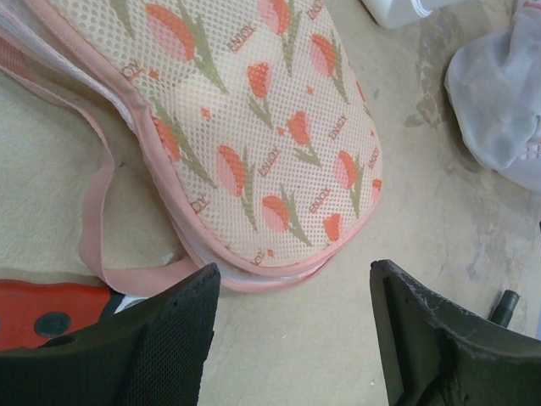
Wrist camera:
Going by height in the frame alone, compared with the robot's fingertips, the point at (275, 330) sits lower.
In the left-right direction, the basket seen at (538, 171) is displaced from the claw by 11.4 inches right.
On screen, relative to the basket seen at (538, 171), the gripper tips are lower.
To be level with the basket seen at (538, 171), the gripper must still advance 10.5 inches.
